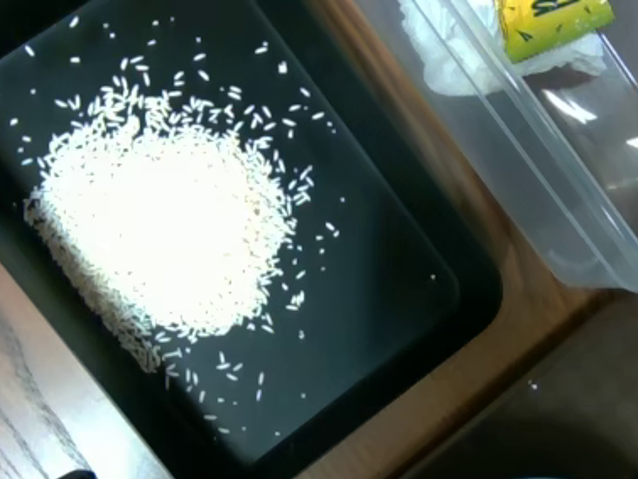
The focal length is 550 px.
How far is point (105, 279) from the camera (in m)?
0.285
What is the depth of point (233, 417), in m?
0.293
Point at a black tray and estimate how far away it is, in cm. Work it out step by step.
Location: (407, 294)
Edge pixels: (34, 301), (342, 55)
Apparent span = sqrt((342 - 34)^2 + (301 - 55)^2) = 394 px
Actual span: about 20.7 cm
Depth = focal length * actual span / apparent span = 550 * 20.7 / 394 = 28.9 cm
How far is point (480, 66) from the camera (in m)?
0.234
